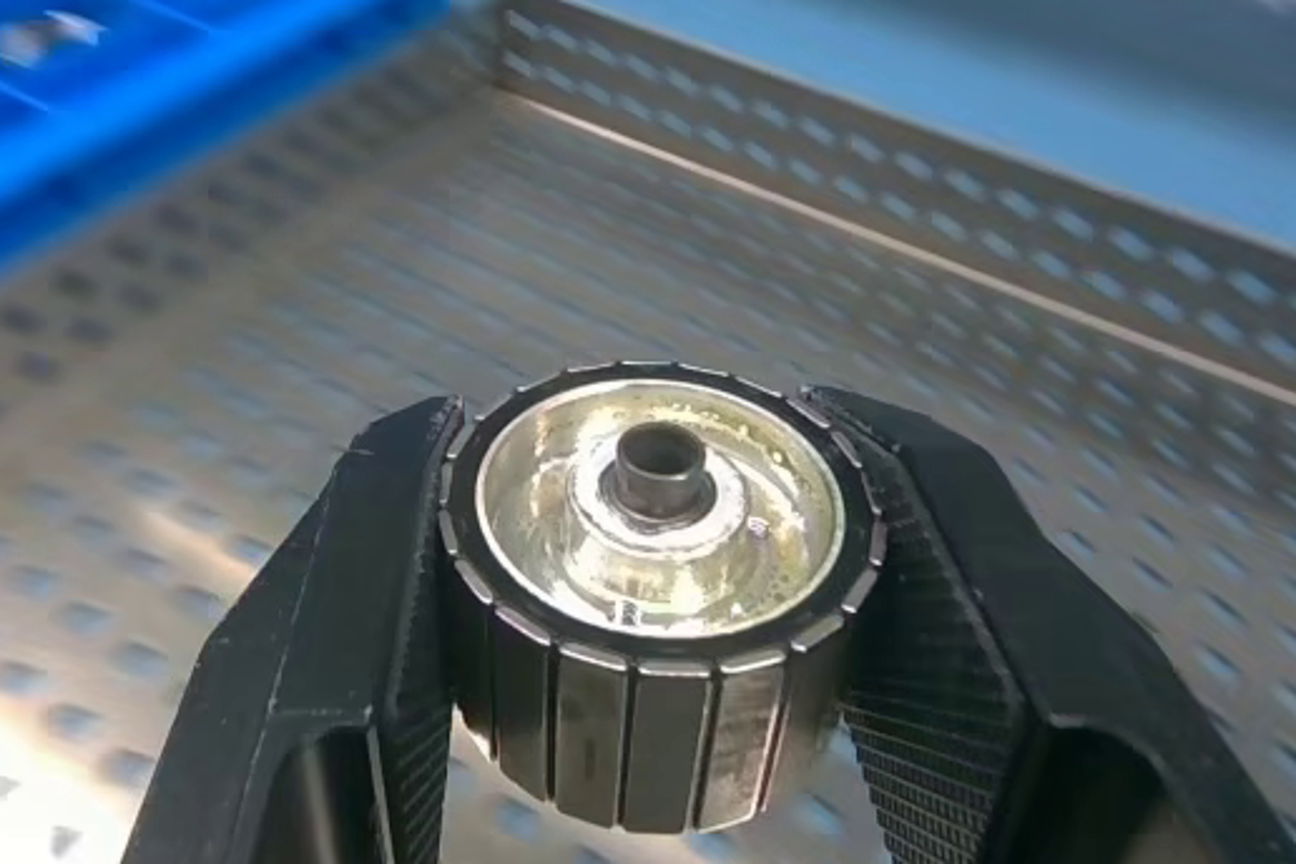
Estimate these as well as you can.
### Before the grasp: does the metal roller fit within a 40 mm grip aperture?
yes

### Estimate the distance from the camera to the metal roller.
Maybe 73 mm.

